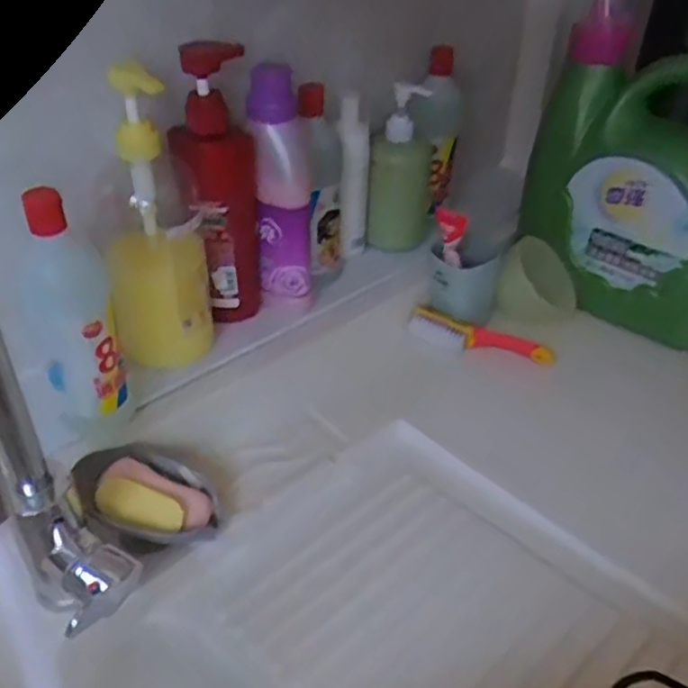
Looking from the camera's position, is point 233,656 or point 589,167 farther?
point 589,167

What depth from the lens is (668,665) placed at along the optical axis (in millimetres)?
476

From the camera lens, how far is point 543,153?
2.615 feet

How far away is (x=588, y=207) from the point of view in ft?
2.56

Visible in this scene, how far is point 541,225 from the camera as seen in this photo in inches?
33.29

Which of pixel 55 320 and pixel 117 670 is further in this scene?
pixel 117 670

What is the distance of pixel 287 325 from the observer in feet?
2.40

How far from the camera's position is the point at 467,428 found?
2.606 feet

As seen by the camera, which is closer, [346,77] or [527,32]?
[346,77]

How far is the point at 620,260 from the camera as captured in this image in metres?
0.77

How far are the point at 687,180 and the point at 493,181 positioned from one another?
0.36m

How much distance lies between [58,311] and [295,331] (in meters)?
0.27

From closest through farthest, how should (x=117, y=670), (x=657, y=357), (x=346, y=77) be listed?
1. (x=117, y=670)
2. (x=346, y=77)
3. (x=657, y=357)

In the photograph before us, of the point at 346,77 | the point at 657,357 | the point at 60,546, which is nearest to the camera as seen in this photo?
the point at 60,546

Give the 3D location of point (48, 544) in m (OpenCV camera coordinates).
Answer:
(-0.201, 0.136, 0.485)

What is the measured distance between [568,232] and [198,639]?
1.894ft

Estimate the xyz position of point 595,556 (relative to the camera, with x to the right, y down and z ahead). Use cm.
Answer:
(20.0, 16.9, 56.7)

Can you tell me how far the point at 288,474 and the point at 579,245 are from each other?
0.42m

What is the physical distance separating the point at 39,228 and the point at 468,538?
1.334 ft

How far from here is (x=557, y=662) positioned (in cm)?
49.4

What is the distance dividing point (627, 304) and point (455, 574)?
40.3 centimetres

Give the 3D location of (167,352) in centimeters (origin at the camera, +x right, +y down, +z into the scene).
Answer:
(-15.8, 0.8, 63.9)

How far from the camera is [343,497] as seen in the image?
630mm
